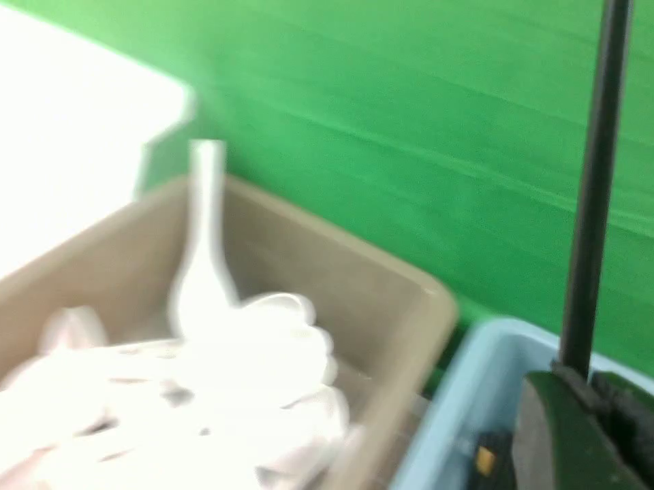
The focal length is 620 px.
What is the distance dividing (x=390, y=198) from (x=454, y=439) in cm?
16.0

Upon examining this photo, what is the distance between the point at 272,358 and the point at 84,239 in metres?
0.14

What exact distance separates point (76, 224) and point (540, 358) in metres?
0.32

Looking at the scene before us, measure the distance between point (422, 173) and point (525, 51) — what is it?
0.324 ft

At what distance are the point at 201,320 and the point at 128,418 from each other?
8.3 cm

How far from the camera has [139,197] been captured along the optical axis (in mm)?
427

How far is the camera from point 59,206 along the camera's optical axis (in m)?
0.41

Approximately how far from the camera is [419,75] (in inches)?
14.14

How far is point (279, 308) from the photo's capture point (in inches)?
17.53

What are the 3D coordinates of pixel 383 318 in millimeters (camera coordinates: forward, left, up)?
(438, -40, -53)

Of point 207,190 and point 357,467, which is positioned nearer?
point 357,467

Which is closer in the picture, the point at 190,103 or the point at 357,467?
the point at 357,467

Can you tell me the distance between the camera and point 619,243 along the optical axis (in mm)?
360

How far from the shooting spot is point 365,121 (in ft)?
1.29

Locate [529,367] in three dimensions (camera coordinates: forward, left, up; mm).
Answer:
(397, -132, -80)

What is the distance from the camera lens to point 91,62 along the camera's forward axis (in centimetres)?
45.8

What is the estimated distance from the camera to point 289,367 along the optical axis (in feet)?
1.30

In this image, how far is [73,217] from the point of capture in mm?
421

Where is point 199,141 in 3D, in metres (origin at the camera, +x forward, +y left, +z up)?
(0.451, 0.091, 0.074)
